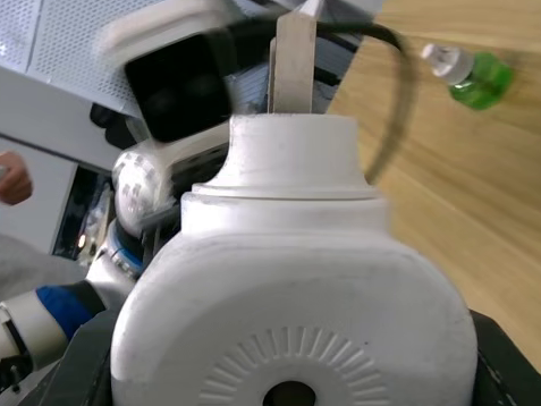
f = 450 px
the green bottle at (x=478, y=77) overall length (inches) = 3
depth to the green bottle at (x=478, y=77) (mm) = 379
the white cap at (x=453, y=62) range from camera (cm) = 37
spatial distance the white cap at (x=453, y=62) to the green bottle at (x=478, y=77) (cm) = 3
